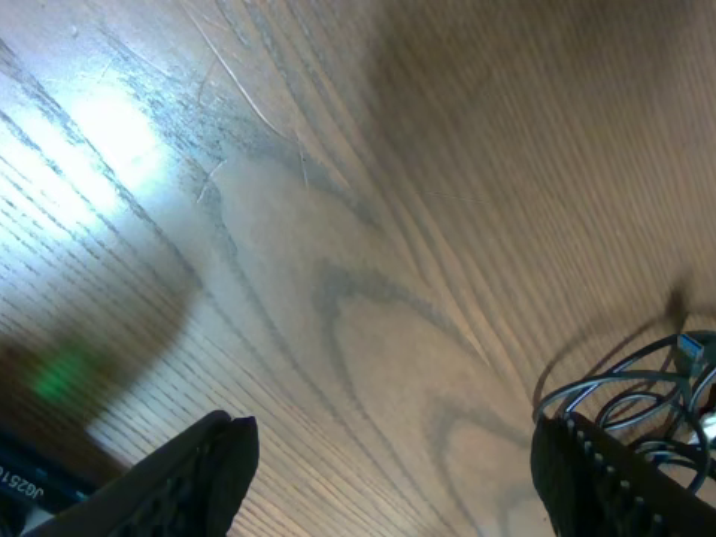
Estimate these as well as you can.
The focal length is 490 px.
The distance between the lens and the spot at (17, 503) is 0.232 meters.
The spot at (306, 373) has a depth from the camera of 0.258 meters.
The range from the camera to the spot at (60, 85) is 0.188 meters.
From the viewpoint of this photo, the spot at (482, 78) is 0.204 meters away.
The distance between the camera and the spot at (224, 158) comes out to 0.207 meters.
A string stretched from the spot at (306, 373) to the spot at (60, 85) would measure 0.165 meters.
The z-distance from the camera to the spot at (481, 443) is 0.299 meters.
